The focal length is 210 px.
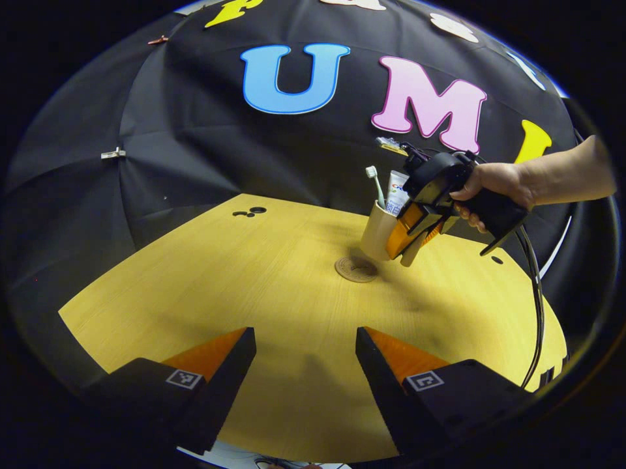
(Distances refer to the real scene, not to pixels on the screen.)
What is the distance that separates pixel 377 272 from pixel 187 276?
1.187 feet

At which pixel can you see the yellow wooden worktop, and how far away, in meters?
[257,286], 0.322 meters

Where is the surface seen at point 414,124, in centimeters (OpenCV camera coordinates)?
(29.3, -36.4, 47.3)

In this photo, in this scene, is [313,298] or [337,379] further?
[313,298]

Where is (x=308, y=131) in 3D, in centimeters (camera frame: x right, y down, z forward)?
(-1.3, -34.5, 54.6)

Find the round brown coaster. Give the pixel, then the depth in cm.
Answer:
(356,268), 40.8 cm

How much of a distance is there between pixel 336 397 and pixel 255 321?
0.157 m

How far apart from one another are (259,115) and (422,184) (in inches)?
21.27

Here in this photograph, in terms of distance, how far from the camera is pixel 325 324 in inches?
10.56

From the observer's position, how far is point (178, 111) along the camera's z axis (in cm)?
48.0

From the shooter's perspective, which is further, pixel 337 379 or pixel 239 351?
pixel 337 379

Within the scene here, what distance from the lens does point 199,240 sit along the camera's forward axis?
16.58 inches

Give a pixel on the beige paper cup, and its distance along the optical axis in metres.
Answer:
(376,232), 0.347 metres

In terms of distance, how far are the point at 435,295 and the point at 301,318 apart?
10.48 inches

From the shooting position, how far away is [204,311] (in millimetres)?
251

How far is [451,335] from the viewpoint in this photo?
24.5cm

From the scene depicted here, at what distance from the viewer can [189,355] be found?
0.299 feet

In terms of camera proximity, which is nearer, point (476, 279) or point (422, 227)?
point (422, 227)

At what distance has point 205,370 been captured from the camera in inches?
3.12

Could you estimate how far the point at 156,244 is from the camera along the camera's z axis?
1.227 feet
